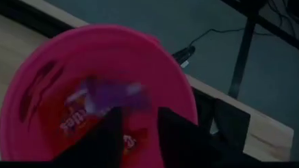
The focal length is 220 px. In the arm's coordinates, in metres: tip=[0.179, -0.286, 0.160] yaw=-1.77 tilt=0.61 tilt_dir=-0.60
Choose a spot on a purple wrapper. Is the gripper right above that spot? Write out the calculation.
Purple wrapper: at (113, 96)
Going straight down, the gripper lands at: (92, 118)
Gap right in the picture ≈ 0.016 m
Gap up in the picture ≈ 0.023 m
Picture right, in the arm's axes = (cos(yaw), sin(yaw)) = (cos(-1.77), sin(-1.77)) = (-0.198, -0.980)
Picture up, in the arm's axes = (-sin(yaw), cos(yaw)) = (0.980, -0.198)
Move = gap right × picture right + gap up × picture up = 0.016 × (-0.198, -0.980) + 0.023 × (0.980, -0.198) = (0.019, -0.020) m
New position = tip + move = (0.179, -0.286) + (0.019, -0.020) = (0.198, -0.306) m
Distance to move = √(0.019² + (-0.020)²) = 0.028 m
Lined up (within 0.02 m)? 0.028 ≥ 0.02, so no
